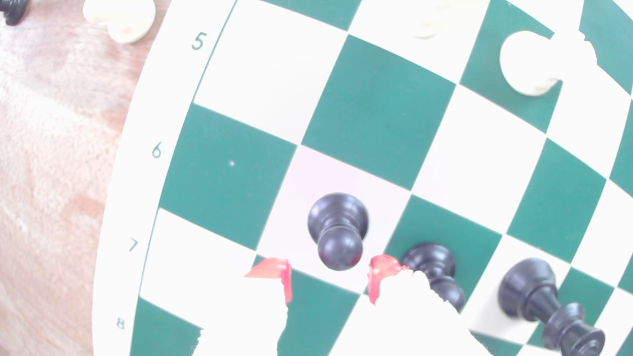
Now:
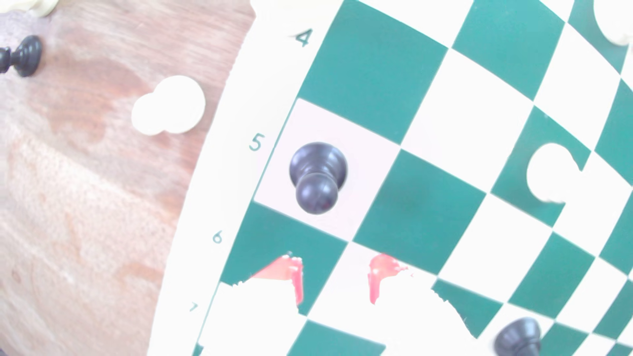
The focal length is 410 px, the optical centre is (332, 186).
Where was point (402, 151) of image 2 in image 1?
[350, 37]
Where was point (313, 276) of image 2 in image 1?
[261, 192]
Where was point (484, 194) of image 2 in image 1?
[452, 84]
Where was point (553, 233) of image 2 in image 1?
[548, 140]
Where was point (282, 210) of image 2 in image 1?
[222, 113]
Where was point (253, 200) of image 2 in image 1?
[193, 102]
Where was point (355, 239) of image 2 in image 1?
[305, 142]
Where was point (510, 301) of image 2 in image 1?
[510, 232]
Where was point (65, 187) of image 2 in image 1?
[27, 122]
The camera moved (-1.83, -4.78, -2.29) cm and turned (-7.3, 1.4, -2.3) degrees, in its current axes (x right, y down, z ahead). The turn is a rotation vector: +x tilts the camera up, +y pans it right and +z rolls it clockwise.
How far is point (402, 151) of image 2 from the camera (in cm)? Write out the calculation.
In image 1: (350, 37)
Lens distortion: too large to triangulate
Depth ≈ 13.2 cm
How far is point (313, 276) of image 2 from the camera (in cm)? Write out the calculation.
In image 1: (261, 192)
Lens distortion: small
With the camera's turn undone = (261, 192) rotated by (7.3, -1.4, 2.3) degrees = (251, 136)
Shift in y = 136 - 276 = -140 px
Pixels from centre = 136 - 186 = -50 px
Depth = (focal length · move down - pixels from centre · move ahead) / shift = (410 · (-4.78) - (-50) · (-2.29)) / (-140) = (-1959.8 - 114.5) / (-140) = -2074.3 / (-140) = 14.8 cm
